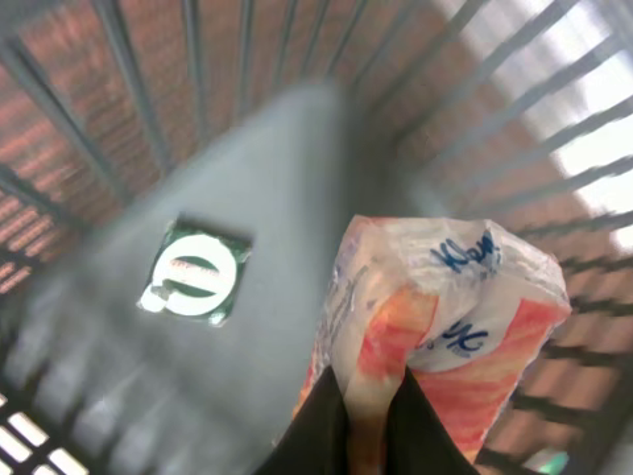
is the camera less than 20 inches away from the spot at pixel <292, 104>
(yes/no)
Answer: yes
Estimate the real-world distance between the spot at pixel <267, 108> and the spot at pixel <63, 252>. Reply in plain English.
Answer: About 7.5 inches, straight-line.
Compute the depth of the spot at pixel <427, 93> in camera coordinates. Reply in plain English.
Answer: Close to 13.4 inches.
